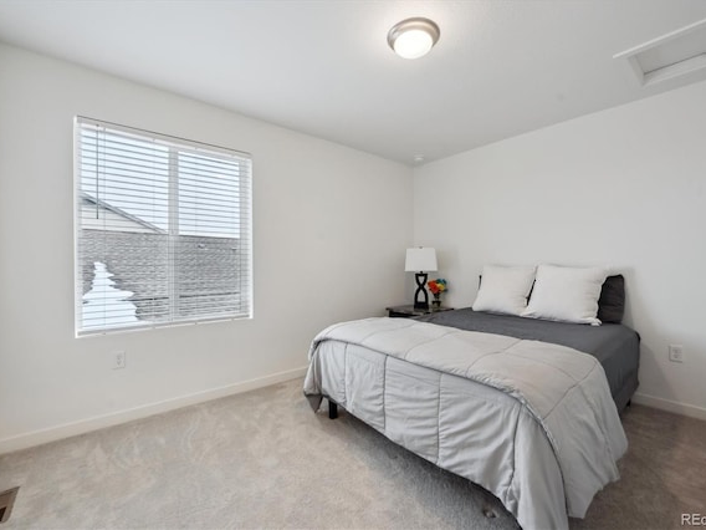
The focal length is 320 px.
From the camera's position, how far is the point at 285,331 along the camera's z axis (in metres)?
3.12

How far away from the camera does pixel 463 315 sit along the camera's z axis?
2773mm

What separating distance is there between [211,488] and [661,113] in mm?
3866

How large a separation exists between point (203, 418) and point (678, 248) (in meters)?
3.69

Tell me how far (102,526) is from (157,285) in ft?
4.90

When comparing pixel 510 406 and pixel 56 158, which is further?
pixel 56 158

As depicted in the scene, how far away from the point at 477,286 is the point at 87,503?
11.2 feet

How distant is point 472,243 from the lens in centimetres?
361

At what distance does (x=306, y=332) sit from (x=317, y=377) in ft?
3.18

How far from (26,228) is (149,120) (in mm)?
1051

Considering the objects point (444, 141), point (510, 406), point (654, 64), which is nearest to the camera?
point (510, 406)

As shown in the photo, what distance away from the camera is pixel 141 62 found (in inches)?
84.4

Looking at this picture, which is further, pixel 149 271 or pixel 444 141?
pixel 444 141

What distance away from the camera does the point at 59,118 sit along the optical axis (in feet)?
7.00

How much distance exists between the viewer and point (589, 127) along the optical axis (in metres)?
2.73

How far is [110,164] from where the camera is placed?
230 centimetres

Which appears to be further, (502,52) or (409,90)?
(409,90)

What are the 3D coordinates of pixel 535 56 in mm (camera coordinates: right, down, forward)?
(1140, -1297, 1978)

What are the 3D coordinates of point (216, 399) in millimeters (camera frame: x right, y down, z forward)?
(-1096, 1095, 2665)

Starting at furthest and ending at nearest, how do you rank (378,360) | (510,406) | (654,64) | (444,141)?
1. (444,141)
2. (654,64)
3. (378,360)
4. (510,406)

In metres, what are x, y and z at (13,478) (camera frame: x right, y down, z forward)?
(-1.75, 1.10, 1.74)

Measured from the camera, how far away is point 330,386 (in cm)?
218

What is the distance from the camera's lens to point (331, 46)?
1928 mm
